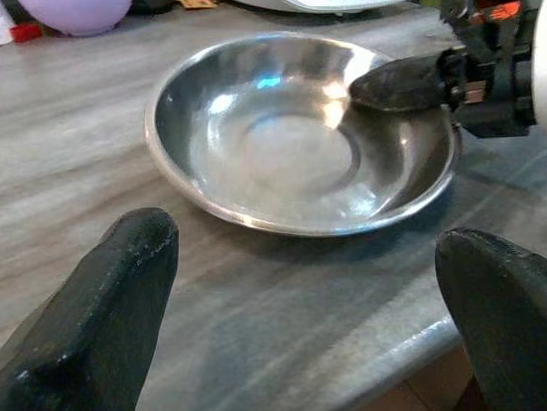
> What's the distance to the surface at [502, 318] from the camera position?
Maybe 0.074 metres.
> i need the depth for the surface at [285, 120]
It's 0.264 metres away.
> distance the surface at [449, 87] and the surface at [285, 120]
It's about 0.100 metres.
